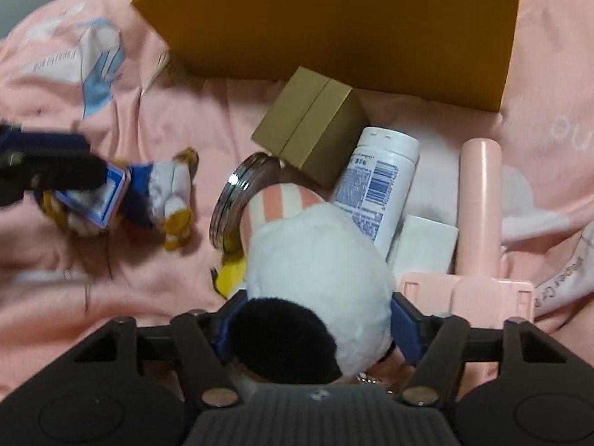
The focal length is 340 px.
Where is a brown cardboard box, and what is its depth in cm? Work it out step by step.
Position in the image: (309, 125)
Endpoints: (290, 164), (343, 83)
Span in the image = sqrt((343 - 290)**2 + (164 - 83)**2) = 97 px
True span ~ 5.9 cm
Depth = focal length * true span / span in the image = 340 * 5.9 / 97 = 20.7 cm
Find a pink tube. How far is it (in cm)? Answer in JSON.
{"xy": [479, 202], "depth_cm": 18.5}
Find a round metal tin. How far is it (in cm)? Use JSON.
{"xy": [231, 202], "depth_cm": 19.9}
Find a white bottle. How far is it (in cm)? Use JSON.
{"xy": [377, 184], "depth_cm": 20.4}
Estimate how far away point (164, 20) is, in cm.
23.5
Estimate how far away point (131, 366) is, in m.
0.059
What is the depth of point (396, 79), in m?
0.227
